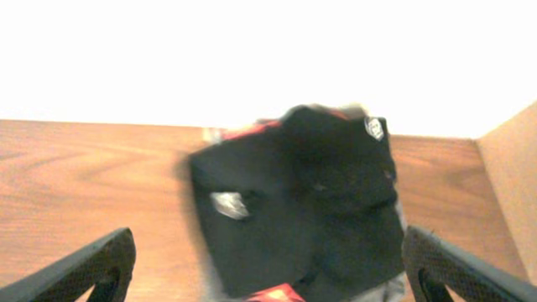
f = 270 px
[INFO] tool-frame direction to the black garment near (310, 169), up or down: down
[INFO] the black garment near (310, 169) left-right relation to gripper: right
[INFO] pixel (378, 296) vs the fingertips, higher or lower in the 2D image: lower
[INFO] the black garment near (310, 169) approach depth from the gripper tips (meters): 0.198
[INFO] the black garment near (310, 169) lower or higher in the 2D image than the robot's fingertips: higher
